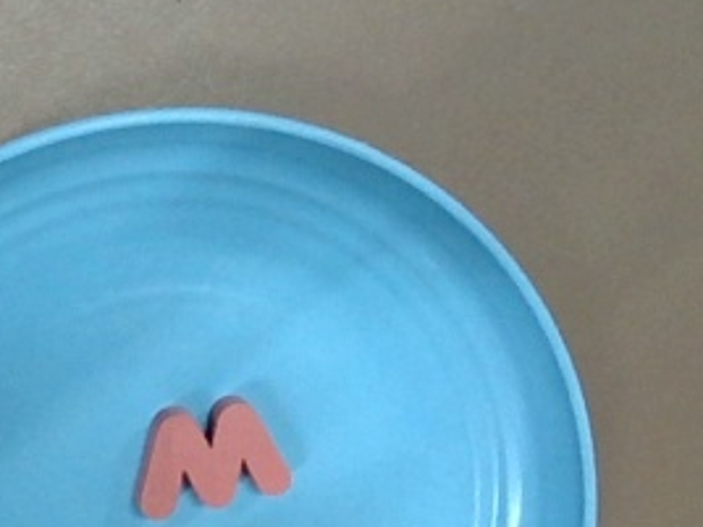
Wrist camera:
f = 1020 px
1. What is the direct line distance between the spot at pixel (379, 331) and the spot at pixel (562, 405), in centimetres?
4.6 cm or so.
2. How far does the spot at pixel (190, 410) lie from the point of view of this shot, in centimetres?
Somewhere near 23.3 cm.
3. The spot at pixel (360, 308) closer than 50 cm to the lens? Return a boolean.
true
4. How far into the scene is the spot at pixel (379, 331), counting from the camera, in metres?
The depth is 0.245 m.
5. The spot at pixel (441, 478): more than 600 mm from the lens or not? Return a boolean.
false
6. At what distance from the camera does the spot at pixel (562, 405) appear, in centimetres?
Somewhere near 24.2 cm.
